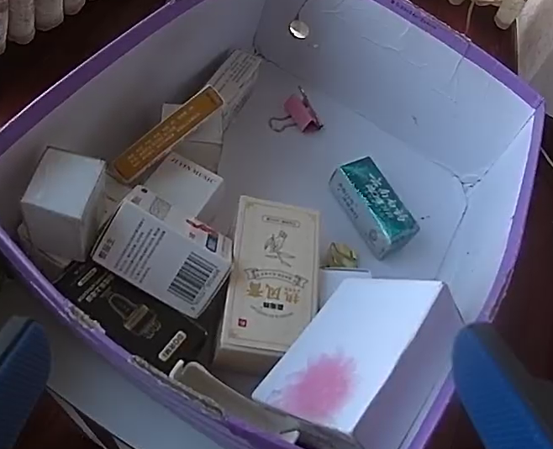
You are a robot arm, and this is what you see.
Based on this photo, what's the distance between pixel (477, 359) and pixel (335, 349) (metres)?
0.147m
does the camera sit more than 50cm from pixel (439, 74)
no
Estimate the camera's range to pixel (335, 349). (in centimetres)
24.2cm
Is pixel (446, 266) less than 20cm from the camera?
no
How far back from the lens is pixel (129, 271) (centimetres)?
27.1cm
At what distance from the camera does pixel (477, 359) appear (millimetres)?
99mm
